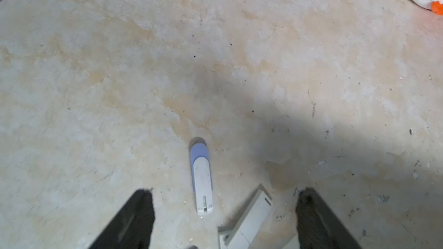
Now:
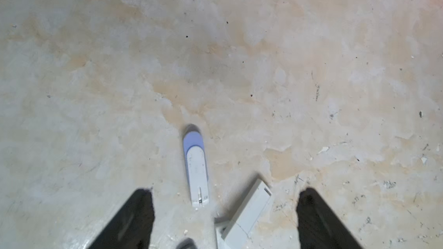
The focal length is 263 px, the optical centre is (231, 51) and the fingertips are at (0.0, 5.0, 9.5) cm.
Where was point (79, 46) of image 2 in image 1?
[98, 63]
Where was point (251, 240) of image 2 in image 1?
out of view
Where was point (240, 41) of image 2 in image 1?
[243, 61]
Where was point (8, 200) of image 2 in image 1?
[28, 204]
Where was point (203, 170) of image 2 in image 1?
[208, 179]
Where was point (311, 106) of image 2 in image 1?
[308, 122]
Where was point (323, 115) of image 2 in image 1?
[319, 130]
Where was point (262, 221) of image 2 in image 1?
[263, 231]
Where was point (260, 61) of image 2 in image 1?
[260, 79]
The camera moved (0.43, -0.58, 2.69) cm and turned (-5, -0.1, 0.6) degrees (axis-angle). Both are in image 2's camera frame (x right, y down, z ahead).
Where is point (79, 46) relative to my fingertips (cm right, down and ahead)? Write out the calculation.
Match in image 1: (98, 63)
Lens distortion: small
Without the rotation = (98, 63) rotated by (5, 0.1, -0.6) degrees = (99, 41)
Disparity in x = 99 - 79 = 20 px
Pixels from centre = 99 - 231 = -132 px
Depth = (focal length × move right - pixels from centre × move ahead) / disparity = (263 × 0.43 - (-132) × 2.69) / 20 = (113.09 - (-355.08)) / 20 = 468.17 / 20 = 23.4 cm
Right of the camera = (x - centre x) × depth / focal length = (79 - 231) × 23.4 / 263 = -13.5 cm
Down from the camera = (y - centre y) × depth / focal length = (46 - 51) × 23.4 / 263 = -0.4 cm
From the fingertips = (right, down, depth) - fingertips = (-13.5, -0.4, 23.4) - (0.0, 5.0, 9.5) = (-13.5, -5.4, 13.9) cm
Between the fingers? no
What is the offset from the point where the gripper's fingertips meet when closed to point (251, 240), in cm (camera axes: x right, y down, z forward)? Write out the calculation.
Match in image 1: out of view, so can't triangulate
Depth ≈ 23.6 cm
Right of the camera ≈ 1.8 cm
Down from the camera ≈ 15.9 cm
From the fingertips = (right, down, depth) - fingertips = (1.8, 15.9, 23.6) - (0.0, 5.0, 9.5) = (1.8, 10.9, 14.1) cm
Between the fingers? no
